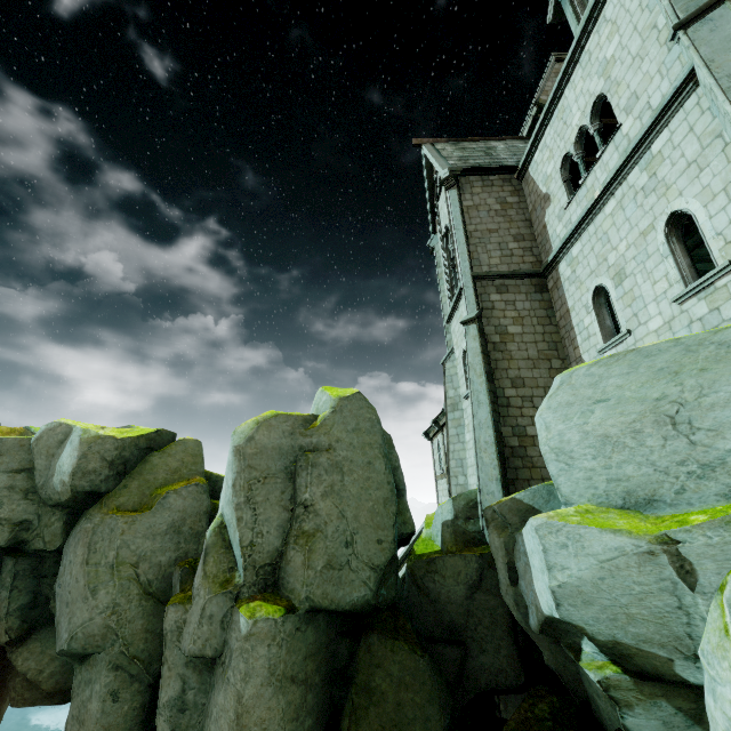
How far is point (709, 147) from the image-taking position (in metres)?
7.70

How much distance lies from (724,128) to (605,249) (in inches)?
156

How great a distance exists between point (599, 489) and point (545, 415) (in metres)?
1.78

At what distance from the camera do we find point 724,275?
749cm

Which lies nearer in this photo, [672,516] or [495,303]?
[672,516]

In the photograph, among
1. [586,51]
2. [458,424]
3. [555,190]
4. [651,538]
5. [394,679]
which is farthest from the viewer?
[458,424]

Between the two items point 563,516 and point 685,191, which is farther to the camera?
point 685,191

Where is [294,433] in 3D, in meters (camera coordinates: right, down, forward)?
(-1.81, 1.72, 9.26)

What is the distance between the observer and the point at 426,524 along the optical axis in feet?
43.0

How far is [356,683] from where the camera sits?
24.5ft

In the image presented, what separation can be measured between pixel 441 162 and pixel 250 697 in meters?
20.2

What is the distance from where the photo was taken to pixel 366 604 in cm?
812

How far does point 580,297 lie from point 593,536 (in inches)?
366

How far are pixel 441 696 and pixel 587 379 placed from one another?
7458 mm

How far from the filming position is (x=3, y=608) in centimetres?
922

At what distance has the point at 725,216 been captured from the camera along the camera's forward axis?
742 cm

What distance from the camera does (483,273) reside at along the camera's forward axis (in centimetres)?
1464

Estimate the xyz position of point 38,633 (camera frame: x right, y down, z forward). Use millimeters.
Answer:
(-8624, 7059, 9633)

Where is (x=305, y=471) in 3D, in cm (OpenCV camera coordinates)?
(-142, 250, 866)

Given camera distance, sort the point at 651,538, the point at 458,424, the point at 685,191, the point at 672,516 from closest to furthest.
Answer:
1. the point at 651,538
2. the point at 672,516
3. the point at 685,191
4. the point at 458,424

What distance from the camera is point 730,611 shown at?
197 cm

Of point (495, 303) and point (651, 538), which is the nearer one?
point (651, 538)

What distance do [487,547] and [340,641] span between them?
4981 mm
